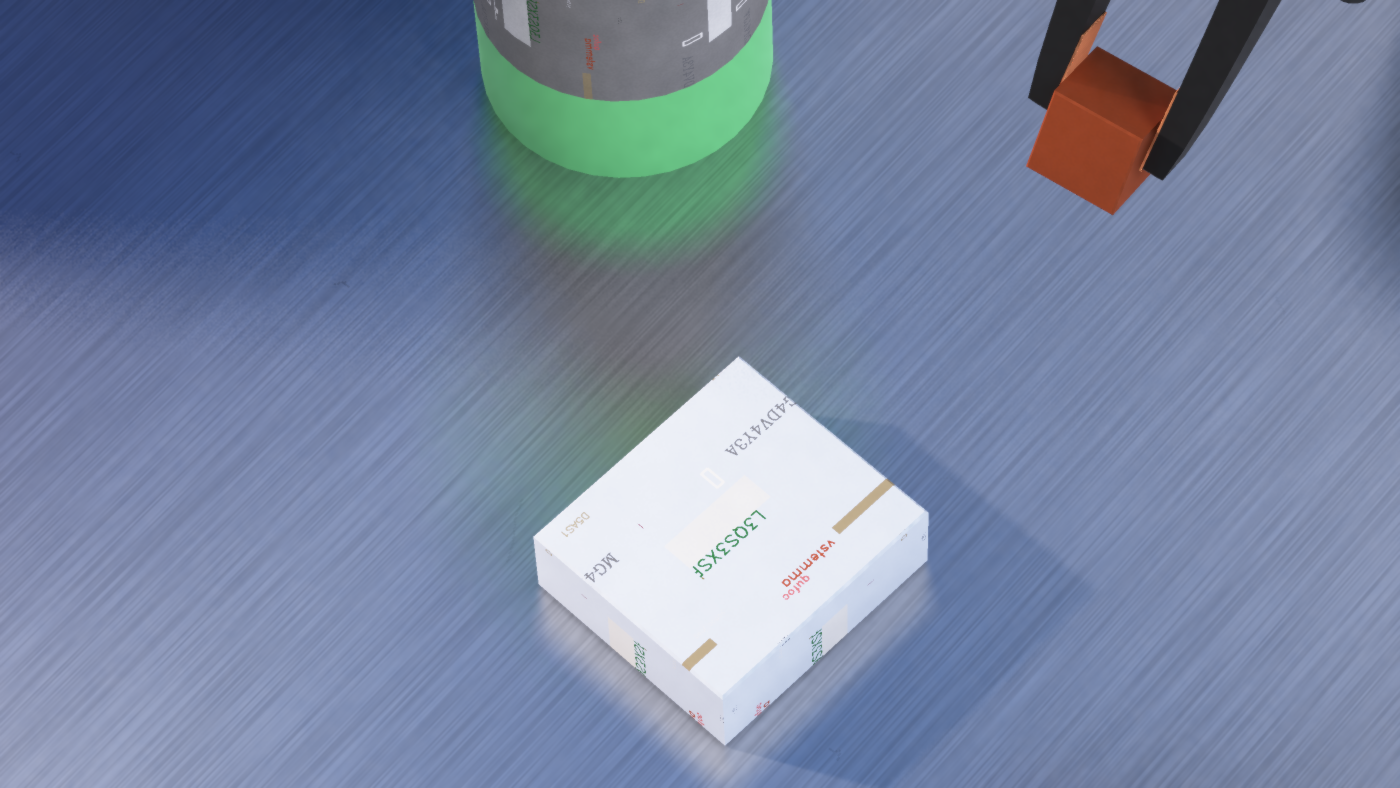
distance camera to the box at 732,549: 4.6 feet
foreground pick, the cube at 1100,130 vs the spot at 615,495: the cube at 1100,130
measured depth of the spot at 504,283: 4.9 feet
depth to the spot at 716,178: 4.9 feet
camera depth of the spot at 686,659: 4.6 feet
